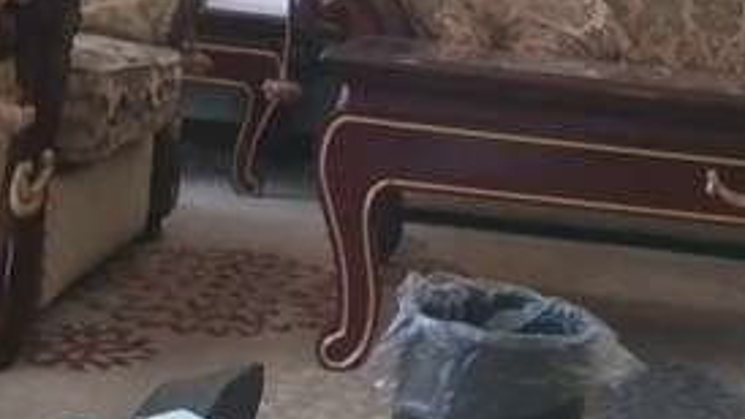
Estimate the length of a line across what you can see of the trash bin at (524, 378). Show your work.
Real size ≈ 24.3 cm
Opposite edges: (380, 370), (611, 383)
Size in the image = √((611 - 380)² + (383 - 370)²) = 231 px
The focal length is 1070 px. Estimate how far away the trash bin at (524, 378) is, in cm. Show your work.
Distance from the camera = focal length · real size / size in the image = 1070 · 24.3 / 231 = 112.6 cm
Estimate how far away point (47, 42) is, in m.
1.491
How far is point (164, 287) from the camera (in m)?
1.999
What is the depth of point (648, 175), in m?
1.644
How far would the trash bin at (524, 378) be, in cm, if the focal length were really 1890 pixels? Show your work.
Distance from the camera = focal length · real size / size in the image = 1890 · 24.3 / 231 = 198.8 cm
